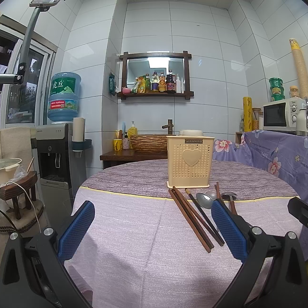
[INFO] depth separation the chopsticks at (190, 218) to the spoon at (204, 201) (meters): 0.049
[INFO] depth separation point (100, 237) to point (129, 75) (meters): 1.211
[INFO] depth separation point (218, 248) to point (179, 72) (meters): 1.195
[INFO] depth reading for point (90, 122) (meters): 1.086
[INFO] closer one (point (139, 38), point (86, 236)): point (86, 236)
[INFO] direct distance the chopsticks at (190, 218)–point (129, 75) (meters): 1.554
